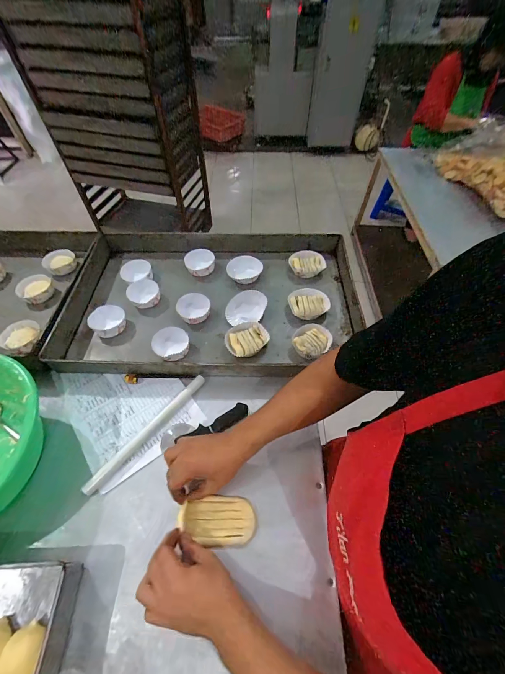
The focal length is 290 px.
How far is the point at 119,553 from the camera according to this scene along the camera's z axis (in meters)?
0.43

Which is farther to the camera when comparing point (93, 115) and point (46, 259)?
point (93, 115)

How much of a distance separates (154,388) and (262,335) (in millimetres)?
252

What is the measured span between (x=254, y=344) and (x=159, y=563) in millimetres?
394

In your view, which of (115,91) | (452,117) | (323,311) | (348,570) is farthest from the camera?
(452,117)

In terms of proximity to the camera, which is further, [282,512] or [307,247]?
[307,247]

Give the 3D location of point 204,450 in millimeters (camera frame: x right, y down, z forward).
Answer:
(-70, 166, 419)

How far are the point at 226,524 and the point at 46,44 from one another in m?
1.64

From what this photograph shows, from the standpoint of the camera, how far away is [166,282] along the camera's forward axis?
29.13 inches

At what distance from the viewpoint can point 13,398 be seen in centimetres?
54.3

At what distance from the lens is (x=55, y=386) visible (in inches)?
22.41

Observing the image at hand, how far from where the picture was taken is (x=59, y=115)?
1.32 meters

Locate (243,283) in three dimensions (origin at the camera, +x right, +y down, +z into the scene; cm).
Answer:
(-2.2, -13.6, 73.3)

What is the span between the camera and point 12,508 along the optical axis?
45.5 centimetres

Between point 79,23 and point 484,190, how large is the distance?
5.451ft

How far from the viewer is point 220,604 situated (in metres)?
0.33

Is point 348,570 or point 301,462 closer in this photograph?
point 348,570

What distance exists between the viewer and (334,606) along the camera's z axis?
1.309 feet

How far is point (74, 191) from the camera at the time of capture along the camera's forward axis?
6.729 ft

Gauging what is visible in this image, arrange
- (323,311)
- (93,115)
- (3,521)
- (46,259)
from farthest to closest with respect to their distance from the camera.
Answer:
(93,115) → (46,259) → (323,311) → (3,521)

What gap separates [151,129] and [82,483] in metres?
1.35

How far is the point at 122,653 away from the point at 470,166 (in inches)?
78.82

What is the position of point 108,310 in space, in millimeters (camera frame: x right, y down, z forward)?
(-333, -62, 666)
